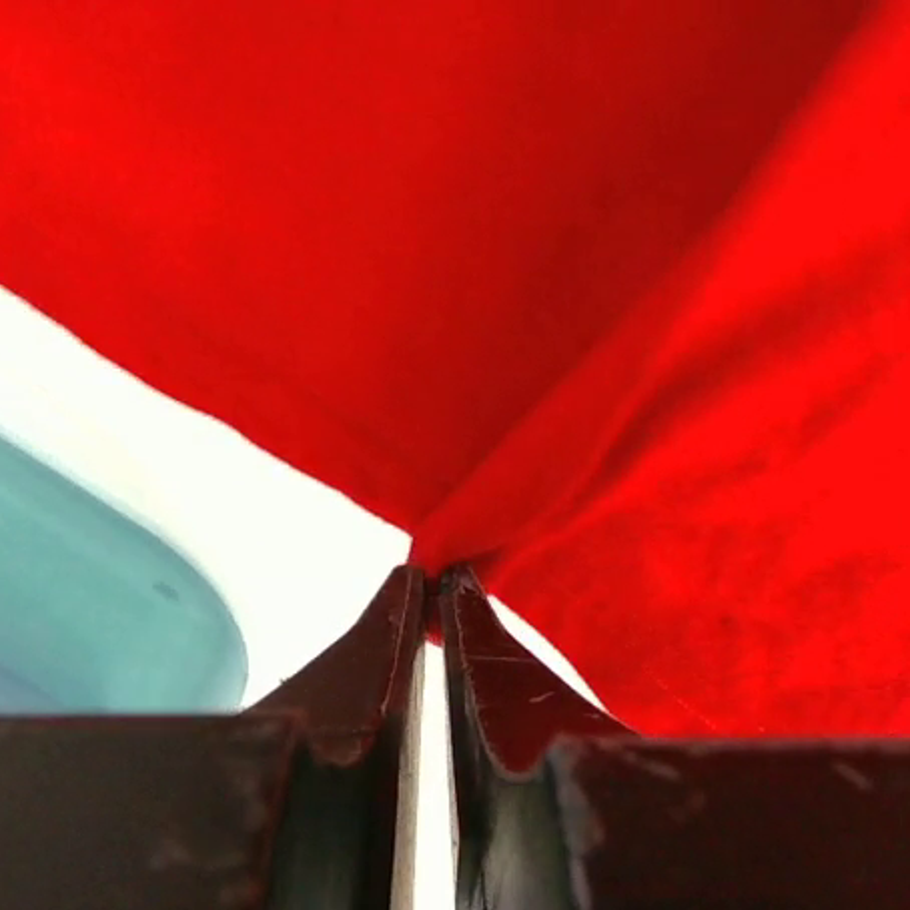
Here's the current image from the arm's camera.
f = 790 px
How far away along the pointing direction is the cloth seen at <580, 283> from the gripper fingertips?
2.0 cm
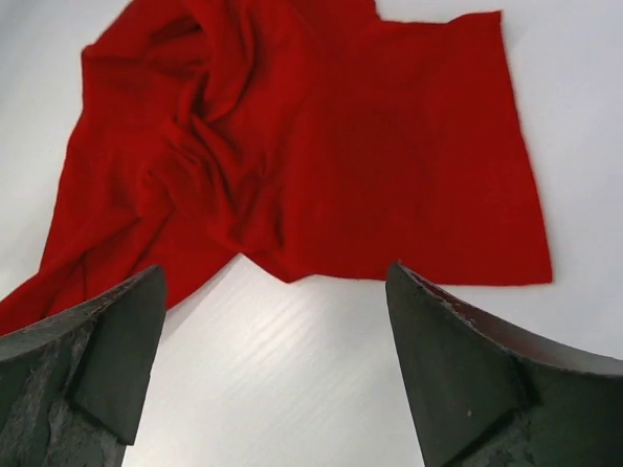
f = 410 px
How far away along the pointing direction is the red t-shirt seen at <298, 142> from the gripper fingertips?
13.5 cm
